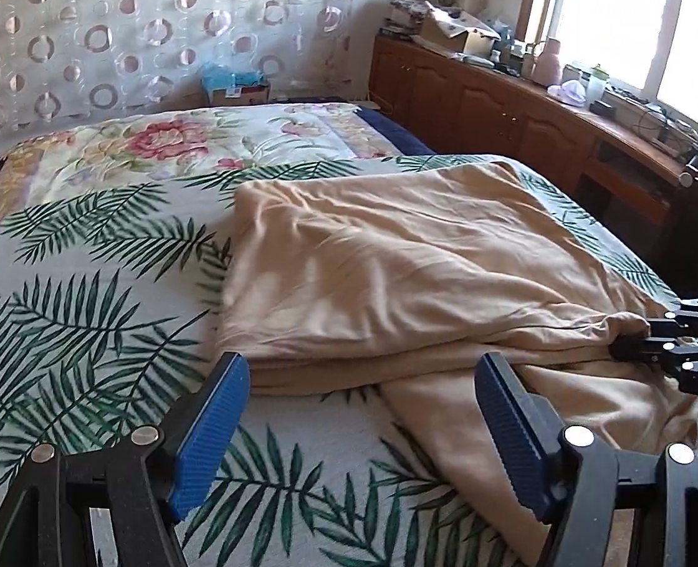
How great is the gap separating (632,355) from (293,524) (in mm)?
245

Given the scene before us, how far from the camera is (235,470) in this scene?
0.565 feet

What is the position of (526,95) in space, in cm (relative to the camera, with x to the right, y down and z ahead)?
(70.3, -73.9, 128.0)

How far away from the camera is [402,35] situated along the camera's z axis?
179.5 centimetres

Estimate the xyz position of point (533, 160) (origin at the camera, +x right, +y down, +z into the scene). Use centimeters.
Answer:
(73.6, -48.4, 135.4)

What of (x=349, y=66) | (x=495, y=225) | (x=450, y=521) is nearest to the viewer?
(x=450, y=521)

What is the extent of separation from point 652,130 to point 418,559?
66.12 inches

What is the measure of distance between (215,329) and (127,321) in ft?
0.199

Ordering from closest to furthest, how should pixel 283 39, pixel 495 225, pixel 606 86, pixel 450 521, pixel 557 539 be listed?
pixel 557 539
pixel 450 521
pixel 495 225
pixel 606 86
pixel 283 39

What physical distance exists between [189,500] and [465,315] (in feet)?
0.629

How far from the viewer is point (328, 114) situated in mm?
1345

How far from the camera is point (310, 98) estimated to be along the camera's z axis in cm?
196.7

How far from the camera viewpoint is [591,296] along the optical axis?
27.9cm

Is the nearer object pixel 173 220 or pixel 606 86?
pixel 173 220

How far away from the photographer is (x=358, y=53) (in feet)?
6.417

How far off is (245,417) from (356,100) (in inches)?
90.35

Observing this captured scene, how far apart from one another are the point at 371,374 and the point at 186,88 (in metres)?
1.984

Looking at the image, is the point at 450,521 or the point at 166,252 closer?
the point at 450,521

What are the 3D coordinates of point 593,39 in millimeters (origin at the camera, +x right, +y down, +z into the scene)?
(1166, -1150, 1282)

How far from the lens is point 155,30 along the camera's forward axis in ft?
4.556

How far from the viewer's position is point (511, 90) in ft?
4.359

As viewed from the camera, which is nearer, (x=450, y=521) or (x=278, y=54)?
(x=450, y=521)

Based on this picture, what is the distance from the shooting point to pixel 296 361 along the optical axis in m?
0.206
